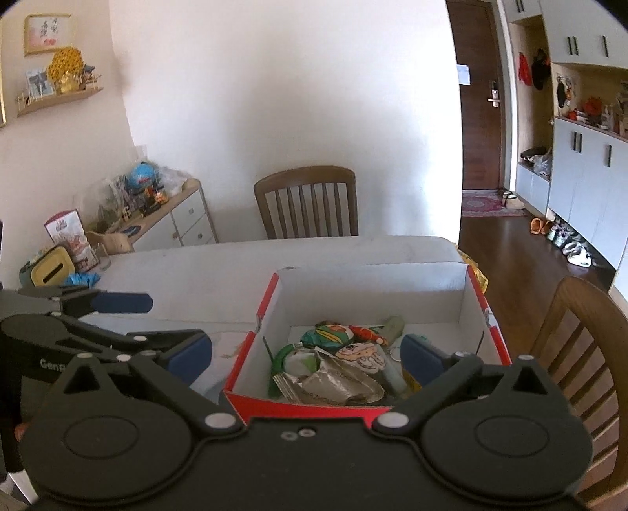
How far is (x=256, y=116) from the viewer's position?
1170 millimetres

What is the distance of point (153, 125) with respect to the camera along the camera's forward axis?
122.2cm

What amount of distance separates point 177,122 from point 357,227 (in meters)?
1.02

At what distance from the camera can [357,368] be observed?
300mm

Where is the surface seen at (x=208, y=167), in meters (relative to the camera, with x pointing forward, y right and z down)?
(1.329, -0.491, -0.500)

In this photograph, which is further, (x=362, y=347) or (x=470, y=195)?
(x=470, y=195)

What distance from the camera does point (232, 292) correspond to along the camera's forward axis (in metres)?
0.58

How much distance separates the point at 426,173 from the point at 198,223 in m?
1.11

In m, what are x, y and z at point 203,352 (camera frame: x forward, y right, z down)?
(0.112, -0.043, 0.034)

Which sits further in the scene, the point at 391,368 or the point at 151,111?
the point at 151,111

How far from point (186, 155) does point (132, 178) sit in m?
0.30

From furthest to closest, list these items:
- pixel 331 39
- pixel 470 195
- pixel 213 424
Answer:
pixel 470 195 > pixel 331 39 > pixel 213 424

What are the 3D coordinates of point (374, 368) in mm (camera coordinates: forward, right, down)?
(293, 70, 105)

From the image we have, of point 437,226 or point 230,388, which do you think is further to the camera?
point 437,226

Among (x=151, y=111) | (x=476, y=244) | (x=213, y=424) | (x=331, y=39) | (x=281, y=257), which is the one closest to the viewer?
(x=213, y=424)

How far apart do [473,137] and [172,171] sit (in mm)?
2672

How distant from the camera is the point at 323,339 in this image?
0.36 m

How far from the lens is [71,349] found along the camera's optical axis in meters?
0.10

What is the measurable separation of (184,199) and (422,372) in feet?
4.41

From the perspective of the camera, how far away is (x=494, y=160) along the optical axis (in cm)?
243.0

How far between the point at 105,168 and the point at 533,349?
5.728 feet

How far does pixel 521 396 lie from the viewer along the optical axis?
56 millimetres

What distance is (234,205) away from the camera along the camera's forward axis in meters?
1.43
